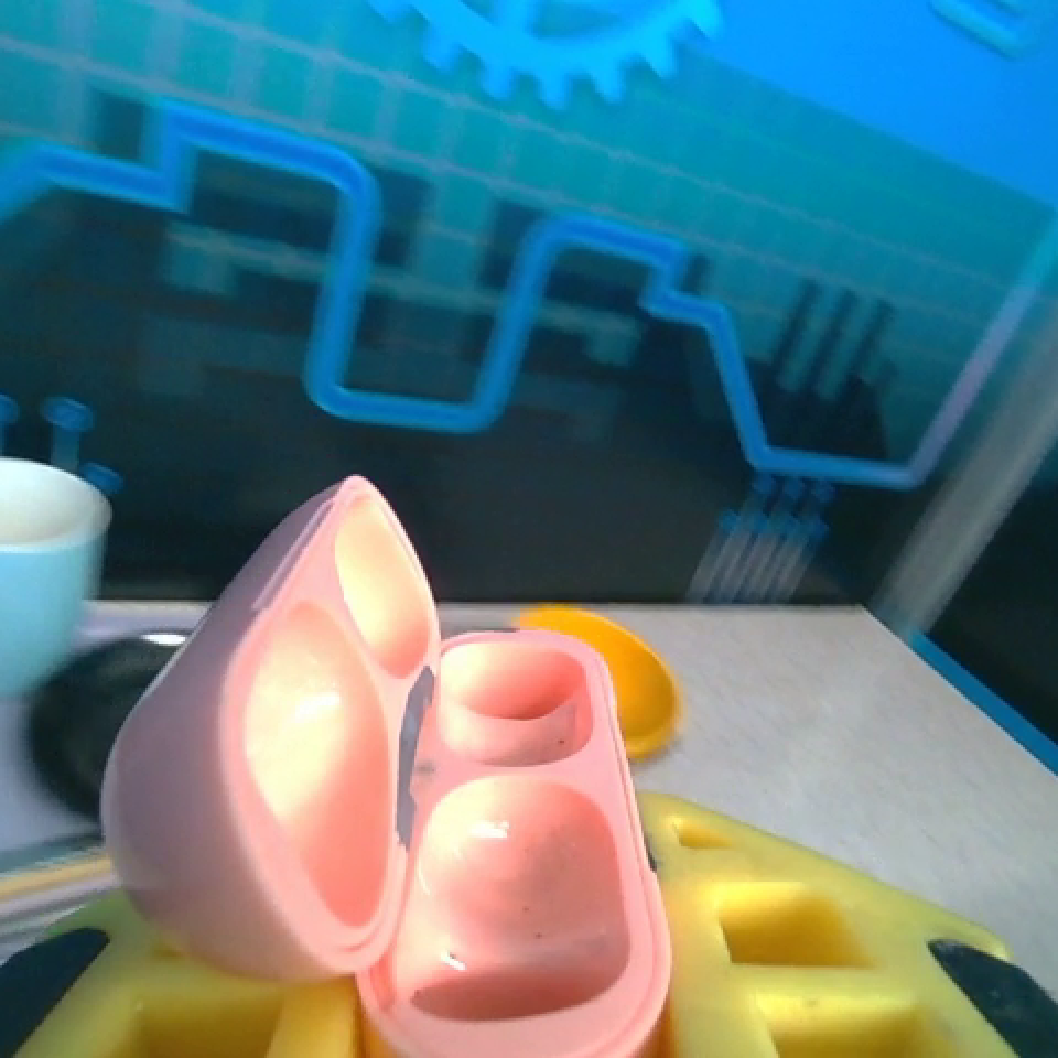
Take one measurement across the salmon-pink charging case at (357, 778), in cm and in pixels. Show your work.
True span ≈ 4.1 cm
Edge pixels: (180, 646), (662, 1006)
Span in the image = √((662 − 180)² + (1006 − 646)²) = 602 px
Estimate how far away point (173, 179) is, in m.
0.431
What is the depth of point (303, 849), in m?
0.059
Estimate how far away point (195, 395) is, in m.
0.494
